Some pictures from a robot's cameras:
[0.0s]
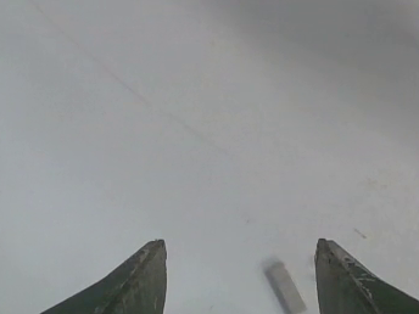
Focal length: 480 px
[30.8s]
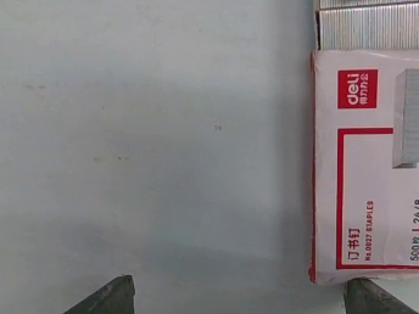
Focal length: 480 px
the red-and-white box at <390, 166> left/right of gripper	Right.
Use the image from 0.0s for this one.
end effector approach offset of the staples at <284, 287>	3.1 in.
